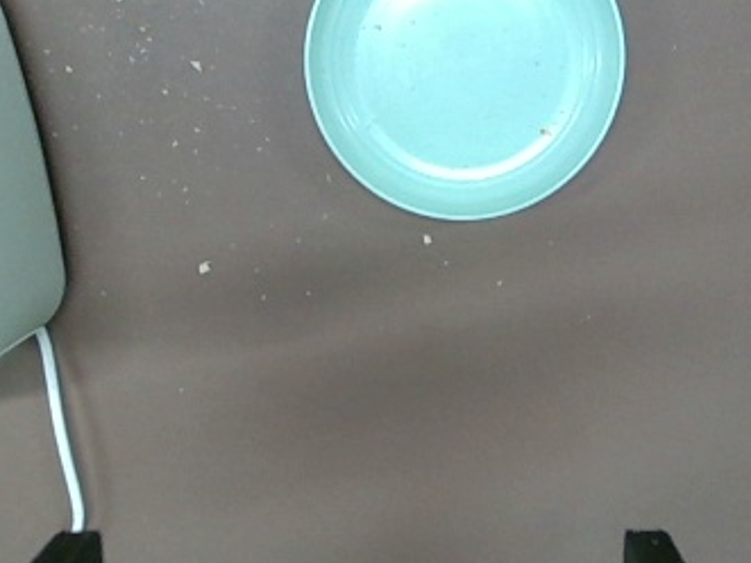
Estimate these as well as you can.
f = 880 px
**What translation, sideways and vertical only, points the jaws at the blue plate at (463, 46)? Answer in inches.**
1.4 in to the right, 5.3 in up.

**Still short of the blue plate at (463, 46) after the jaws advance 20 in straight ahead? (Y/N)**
N.

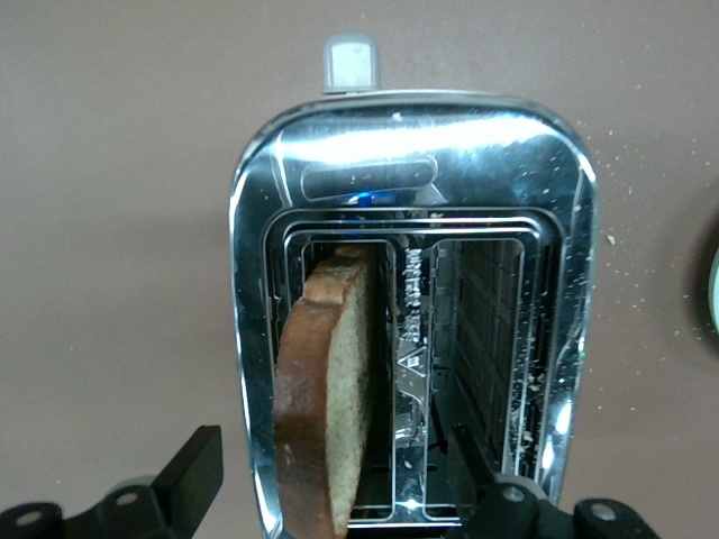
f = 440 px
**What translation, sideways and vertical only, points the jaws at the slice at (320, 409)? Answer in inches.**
0.1 in to the left, 0.8 in up.

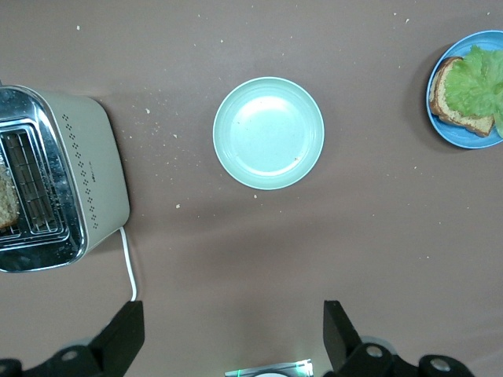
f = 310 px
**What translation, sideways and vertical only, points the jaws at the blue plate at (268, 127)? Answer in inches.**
1.4 in to the right, 5.7 in up.

